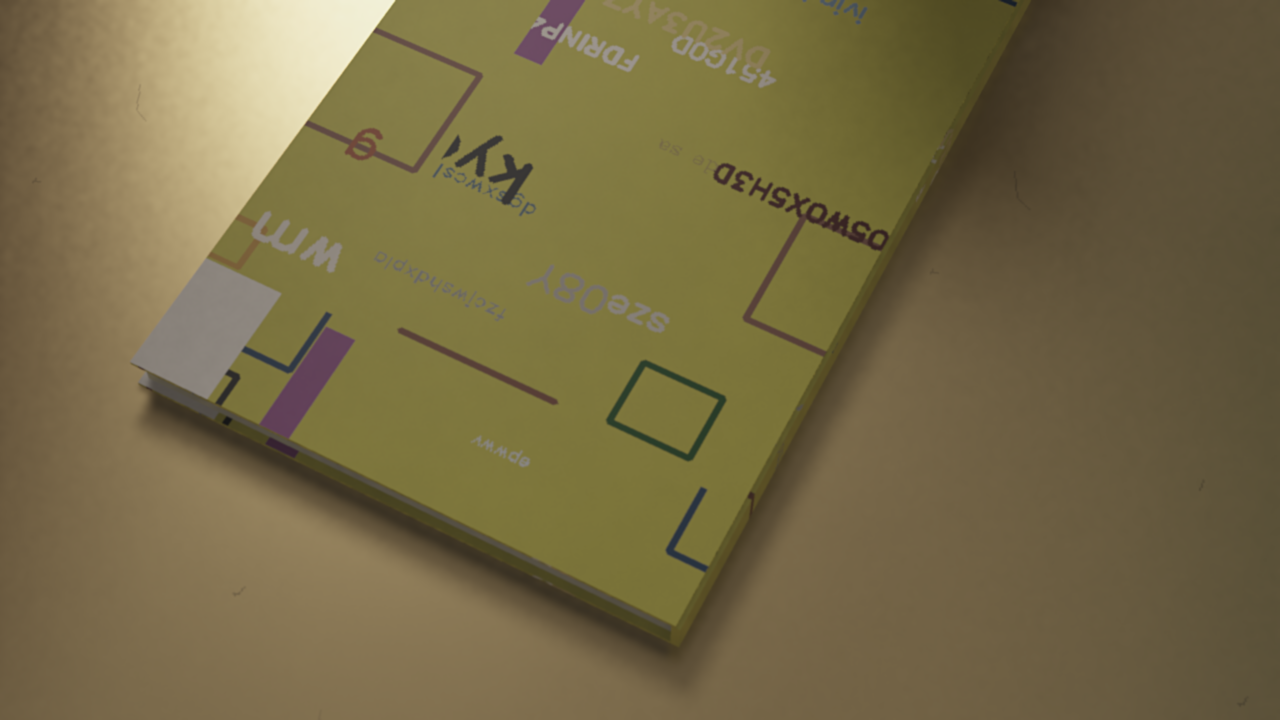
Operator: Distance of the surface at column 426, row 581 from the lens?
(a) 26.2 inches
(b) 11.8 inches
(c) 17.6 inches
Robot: c
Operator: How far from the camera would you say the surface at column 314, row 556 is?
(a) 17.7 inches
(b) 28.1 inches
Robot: a
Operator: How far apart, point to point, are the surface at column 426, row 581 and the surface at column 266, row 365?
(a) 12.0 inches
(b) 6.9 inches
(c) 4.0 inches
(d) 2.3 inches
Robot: d
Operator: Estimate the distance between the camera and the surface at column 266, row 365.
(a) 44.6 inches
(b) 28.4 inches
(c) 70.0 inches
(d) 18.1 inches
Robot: d
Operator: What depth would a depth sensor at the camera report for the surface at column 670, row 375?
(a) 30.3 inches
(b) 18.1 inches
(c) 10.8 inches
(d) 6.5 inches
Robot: b
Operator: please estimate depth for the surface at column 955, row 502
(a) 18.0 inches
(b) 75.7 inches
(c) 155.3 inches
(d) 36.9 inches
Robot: a
